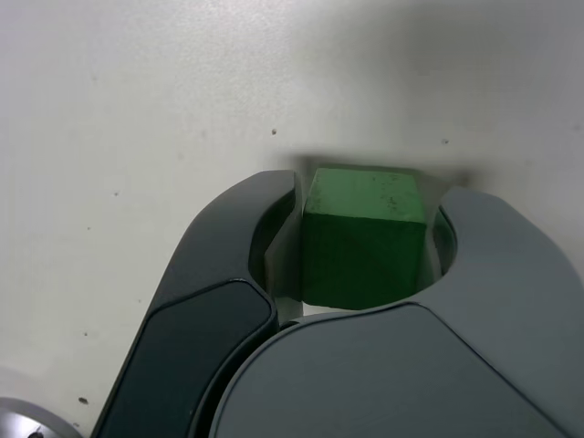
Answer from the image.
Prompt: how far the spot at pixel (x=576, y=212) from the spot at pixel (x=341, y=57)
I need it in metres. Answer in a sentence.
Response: A string stretched from the spot at pixel (x=576, y=212) to the spot at pixel (x=341, y=57) would measure 0.117 metres.

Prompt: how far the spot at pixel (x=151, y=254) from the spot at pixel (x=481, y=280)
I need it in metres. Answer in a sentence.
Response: A string stretched from the spot at pixel (x=151, y=254) to the spot at pixel (x=481, y=280) would measure 0.178 metres.

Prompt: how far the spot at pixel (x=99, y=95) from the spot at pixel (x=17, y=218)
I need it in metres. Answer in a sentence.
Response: A string stretched from the spot at pixel (x=99, y=95) to the spot at pixel (x=17, y=218) would measure 0.106 metres.

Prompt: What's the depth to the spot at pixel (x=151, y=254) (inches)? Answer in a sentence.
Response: From the viewpoint of this photo, the spot at pixel (x=151, y=254) is 8.0 inches away.

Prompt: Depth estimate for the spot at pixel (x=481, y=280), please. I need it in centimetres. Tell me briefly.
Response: The depth of the spot at pixel (x=481, y=280) is 7.0 centimetres.

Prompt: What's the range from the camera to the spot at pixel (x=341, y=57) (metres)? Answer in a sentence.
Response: The spot at pixel (x=341, y=57) is at a depth of 0.136 metres.

